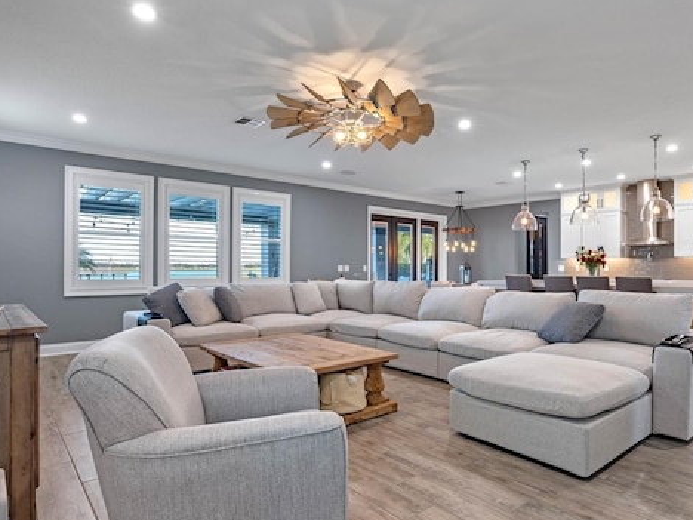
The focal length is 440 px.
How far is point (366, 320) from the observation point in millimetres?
5387

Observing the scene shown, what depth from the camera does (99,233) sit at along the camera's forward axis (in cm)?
615

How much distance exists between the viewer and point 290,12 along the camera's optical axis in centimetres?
275

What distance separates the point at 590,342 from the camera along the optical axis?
11.1 ft

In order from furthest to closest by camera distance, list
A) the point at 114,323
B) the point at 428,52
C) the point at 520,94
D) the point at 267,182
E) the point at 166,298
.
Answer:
1. the point at 267,182
2. the point at 114,323
3. the point at 166,298
4. the point at 520,94
5. the point at 428,52

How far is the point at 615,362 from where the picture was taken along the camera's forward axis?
2.84m

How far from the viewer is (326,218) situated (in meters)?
8.38

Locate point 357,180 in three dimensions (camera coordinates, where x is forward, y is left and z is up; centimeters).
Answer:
(805, -23, 145)

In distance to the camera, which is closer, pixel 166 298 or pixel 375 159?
pixel 166 298

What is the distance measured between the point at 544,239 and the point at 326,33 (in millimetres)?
7769

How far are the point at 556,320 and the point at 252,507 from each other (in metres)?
3.12

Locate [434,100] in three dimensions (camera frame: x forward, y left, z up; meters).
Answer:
(4.05, -0.83, 1.48)

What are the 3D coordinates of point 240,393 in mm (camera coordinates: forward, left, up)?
(1981, 453, -583)

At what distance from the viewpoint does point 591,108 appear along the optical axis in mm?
4110

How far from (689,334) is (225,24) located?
3.86 metres

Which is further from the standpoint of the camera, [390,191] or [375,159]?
[390,191]

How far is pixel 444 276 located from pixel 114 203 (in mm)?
7072

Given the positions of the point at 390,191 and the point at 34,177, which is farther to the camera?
the point at 390,191

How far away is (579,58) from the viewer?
3133 millimetres

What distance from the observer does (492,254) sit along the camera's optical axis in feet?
33.7

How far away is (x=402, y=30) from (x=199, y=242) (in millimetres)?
4957

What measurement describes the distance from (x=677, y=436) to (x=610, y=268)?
20.2 ft

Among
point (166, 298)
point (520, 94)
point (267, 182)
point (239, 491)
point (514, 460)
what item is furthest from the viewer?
point (267, 182)
